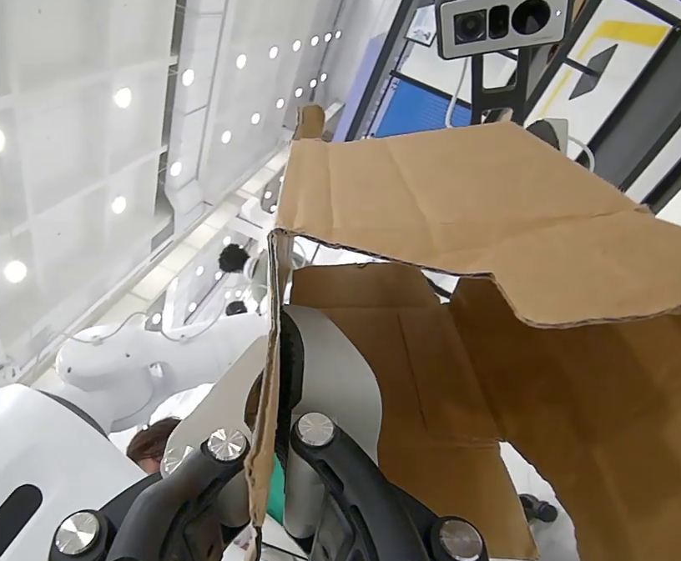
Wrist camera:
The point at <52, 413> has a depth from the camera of 33.4 cm.
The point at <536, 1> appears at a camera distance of 22.4 cm.
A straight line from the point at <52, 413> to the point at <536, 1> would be 47.1 cm long.
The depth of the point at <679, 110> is 100.6 cm.
